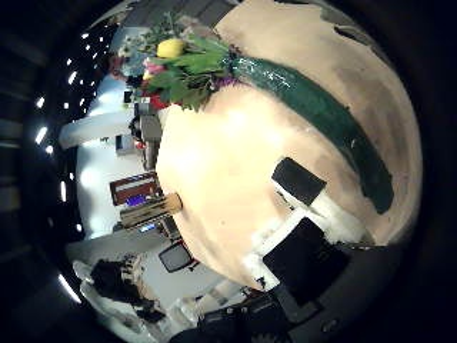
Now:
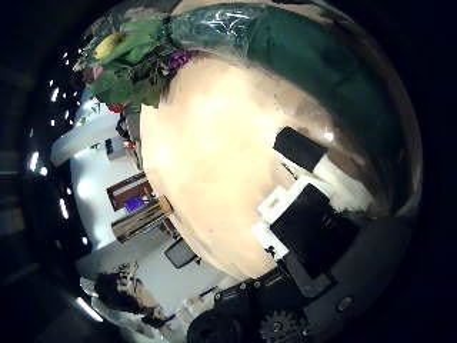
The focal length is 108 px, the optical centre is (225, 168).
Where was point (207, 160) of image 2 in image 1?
[235, 159]
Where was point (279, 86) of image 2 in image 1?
[291, 114]
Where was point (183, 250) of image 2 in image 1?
[178, 255]
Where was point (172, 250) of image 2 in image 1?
[166, 254]
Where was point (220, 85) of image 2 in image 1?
[254, 107]
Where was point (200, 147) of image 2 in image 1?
[230, 149]
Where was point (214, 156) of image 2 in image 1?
[242, 155]
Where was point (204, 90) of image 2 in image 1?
[241, 109]
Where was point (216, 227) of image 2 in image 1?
[229, 220]
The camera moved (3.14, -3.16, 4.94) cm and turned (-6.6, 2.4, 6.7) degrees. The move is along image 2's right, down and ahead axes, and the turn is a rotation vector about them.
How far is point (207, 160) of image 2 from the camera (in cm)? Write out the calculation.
Match in image 1: (235, 159)
Lens distortion: small
Without the rotation = (235, 159) rotated by (6.6, -2.4, -6.7) degrees = (229, 146)
Shift in x = 229 - 207 = 22 px
Pixels from centre = 229 - 225 = 4 px
Depth = (focal length × move right - pixels from centre × move ahead) / shift = (108 × 3.14 - 4 × 4.94) / 22 = (339.12 - 19.76) / 22 = 319.36 / 22 = 14.5 cm
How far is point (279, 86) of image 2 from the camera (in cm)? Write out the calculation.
Match in image 1: (291, 114)
Lens distortion: too large to triangulate
Depth by eye ≈ 6.3 cm
